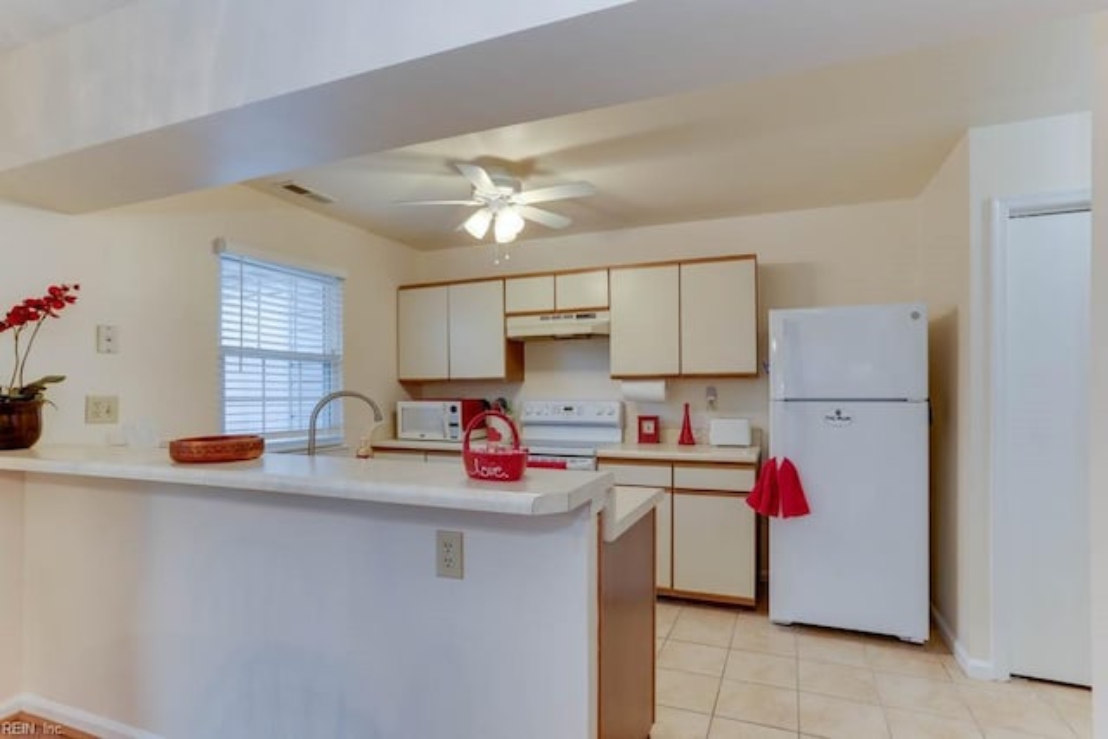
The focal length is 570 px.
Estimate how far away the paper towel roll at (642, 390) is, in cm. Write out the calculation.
Edge pixels: (620, 390), (666, 390)
True span ~ 29.1 cm
Apparent span = 666 - 620 = 46 px
Distance = focal length * true span / apparent span = 570 * 29.1 / 46 = 360.6 cm
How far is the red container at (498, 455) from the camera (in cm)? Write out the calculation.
Edge pixels: (494, 409), (494, 481)
True span ~ 17.0 cm
Apparent span = 481 - 409 = 72 px
Distance = focal length * true span / apparent span = 570 * 17.0 / 72 = 134.6 cm
